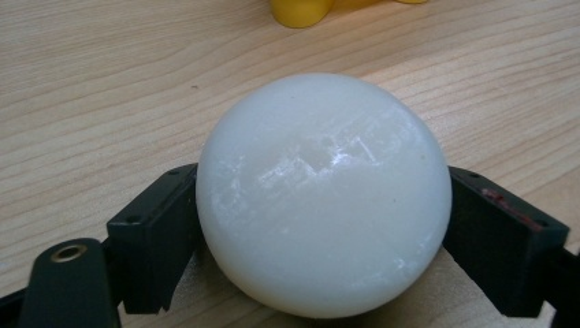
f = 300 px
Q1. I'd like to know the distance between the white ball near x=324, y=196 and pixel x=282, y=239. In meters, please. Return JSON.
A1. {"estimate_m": 0.014}

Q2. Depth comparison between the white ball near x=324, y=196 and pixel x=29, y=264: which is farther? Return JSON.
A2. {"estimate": "pixel x=29, y=264"}

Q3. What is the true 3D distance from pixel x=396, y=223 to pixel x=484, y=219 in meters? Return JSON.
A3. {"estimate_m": 0.023}

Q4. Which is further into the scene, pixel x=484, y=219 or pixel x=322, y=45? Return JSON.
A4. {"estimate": "pixel x=322, y=45"}

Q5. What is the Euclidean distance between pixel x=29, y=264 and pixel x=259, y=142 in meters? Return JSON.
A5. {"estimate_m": 0.092}

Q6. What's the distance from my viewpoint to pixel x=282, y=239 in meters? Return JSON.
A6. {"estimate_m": 0.066}

